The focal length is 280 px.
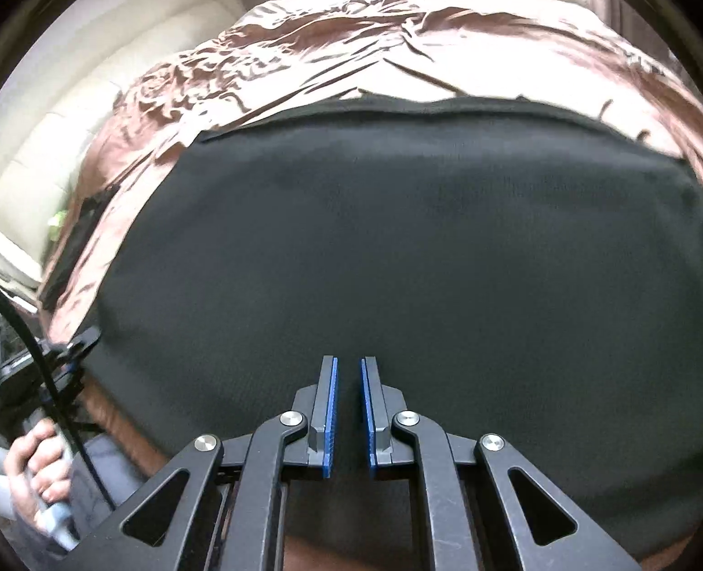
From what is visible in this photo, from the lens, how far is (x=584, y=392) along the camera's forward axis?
0.09 metres

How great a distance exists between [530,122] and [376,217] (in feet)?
0.47

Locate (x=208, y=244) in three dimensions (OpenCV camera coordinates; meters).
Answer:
(-0.102, -0.030, 0.189)

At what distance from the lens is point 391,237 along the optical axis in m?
0.15

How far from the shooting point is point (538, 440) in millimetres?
94

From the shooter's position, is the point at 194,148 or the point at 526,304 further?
the point at 194,148

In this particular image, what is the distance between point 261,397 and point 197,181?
202 millimetres

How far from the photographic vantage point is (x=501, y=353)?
0.382 ft

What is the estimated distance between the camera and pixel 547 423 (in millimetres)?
95

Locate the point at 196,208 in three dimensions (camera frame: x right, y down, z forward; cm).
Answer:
(-12.8, -6.5, 21.0)

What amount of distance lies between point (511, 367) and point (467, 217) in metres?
0.08

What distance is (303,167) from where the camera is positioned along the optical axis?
0.19 meters

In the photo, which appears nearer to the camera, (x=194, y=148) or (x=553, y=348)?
(x=553, y=348)

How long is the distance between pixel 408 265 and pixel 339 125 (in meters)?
0.13

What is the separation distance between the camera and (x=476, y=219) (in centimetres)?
14.4

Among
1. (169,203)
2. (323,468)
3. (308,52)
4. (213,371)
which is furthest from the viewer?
(308,52)

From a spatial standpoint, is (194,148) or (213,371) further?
(194,148)

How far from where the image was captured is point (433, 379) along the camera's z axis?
0.397 feet

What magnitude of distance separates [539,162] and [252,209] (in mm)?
198

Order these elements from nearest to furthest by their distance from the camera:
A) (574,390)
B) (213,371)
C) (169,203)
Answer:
1. (574,390)
2. (213,371)
3. (169,203)

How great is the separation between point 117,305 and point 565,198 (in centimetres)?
34.9

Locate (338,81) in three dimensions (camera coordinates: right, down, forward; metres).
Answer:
(-0.014, -0.241, 0.279)

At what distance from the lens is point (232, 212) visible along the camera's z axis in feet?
0.64
